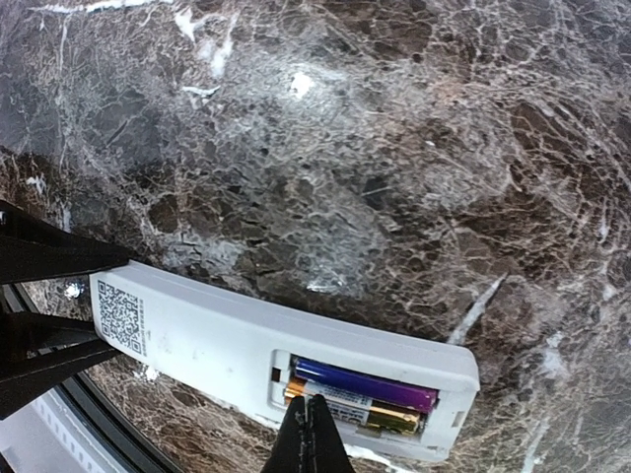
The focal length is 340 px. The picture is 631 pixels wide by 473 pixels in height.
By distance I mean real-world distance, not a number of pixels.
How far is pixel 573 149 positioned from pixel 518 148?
2.0 centimetres

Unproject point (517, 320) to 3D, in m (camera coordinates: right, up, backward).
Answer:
(0.068, -0.027, -0.092)

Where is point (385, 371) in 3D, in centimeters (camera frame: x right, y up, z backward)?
(2.2, -3.7, -8.6)

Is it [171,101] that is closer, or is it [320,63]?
[320,63]

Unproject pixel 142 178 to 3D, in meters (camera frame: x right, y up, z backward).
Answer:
(-0.070, 0.025, -0.132)

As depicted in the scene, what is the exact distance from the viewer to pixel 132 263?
129 mm

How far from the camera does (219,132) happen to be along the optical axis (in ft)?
0.384

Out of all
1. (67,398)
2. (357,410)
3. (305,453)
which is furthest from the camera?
(67,398)

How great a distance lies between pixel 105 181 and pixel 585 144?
194 millimetres

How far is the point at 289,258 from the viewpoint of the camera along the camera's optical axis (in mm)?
114

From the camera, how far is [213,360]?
0.104 meters

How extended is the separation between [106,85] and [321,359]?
0.156 m

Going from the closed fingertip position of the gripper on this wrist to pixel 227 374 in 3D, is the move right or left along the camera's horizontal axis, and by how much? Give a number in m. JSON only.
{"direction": "left", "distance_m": 0.026}

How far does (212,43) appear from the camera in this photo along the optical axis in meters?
0.114

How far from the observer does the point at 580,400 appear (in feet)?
0.279

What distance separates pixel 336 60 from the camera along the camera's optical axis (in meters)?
0.100

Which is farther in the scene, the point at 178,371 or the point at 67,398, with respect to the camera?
the point at 67,398

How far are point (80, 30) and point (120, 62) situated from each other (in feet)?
0.186

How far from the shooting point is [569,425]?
3.42 inches

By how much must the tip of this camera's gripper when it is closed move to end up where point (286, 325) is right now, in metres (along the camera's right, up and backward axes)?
(-0.006, 0.026, -0.005)

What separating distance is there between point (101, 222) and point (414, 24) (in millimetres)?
158

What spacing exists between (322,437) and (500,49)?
0.396ft

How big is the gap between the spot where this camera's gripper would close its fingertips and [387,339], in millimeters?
32

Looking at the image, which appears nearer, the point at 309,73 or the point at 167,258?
the point at 309,73

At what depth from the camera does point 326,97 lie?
10.3 centimetres

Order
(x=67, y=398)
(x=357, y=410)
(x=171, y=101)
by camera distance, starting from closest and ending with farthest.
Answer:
(x=357, y=410) < (x=171, y=101) < (x=67, y=398)

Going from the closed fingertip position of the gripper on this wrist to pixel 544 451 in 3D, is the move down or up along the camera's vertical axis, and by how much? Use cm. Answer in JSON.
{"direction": "down", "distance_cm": 3.2}
